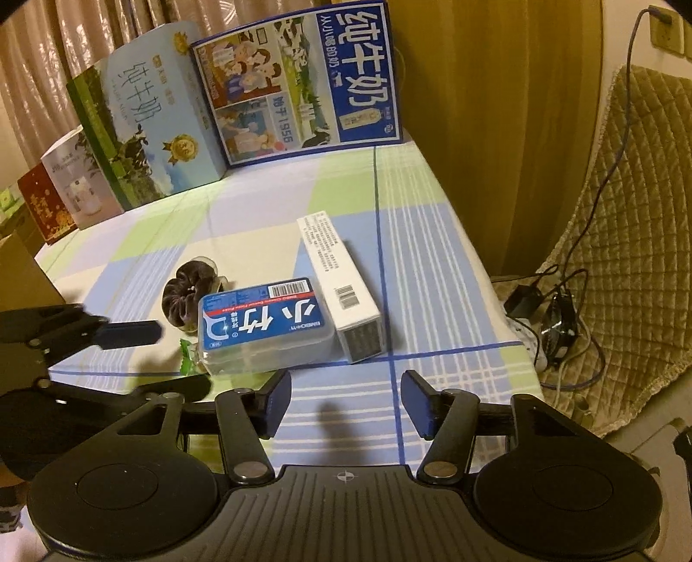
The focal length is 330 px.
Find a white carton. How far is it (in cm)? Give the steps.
Location: (341, 281)
Endpoints: (321, 294), (362, 277)
Size in pixels = sqrt((362 - 321)**2 + (294 - 277)**2) = 44 px
Real size ~ 2.8 cm
Depth = focal length * real size / size in pixels = 330 * 2.8 / 44 = 21.0 cm
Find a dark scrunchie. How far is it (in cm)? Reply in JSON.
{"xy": [188, 294], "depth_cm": 23.9}
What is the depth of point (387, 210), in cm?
32.7
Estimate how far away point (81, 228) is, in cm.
47.5
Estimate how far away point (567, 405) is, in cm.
44.9
